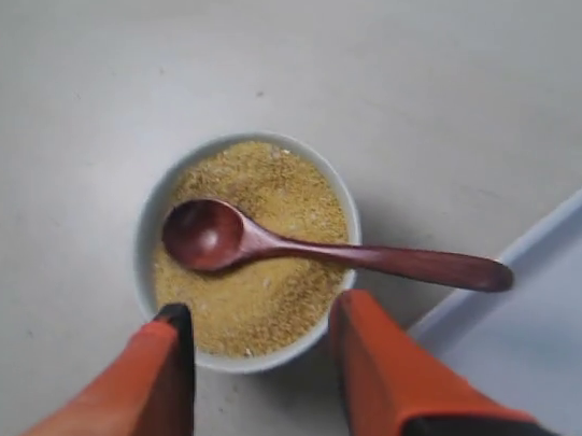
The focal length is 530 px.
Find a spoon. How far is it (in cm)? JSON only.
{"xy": [348, 253], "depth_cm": 24.4}
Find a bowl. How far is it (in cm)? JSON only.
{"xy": [147, 230], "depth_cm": 29.0}
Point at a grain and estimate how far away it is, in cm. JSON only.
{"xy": [284, 192], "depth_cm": 28.1}
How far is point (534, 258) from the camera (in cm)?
26.9
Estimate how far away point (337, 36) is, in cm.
35.5
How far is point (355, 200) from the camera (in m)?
0.32
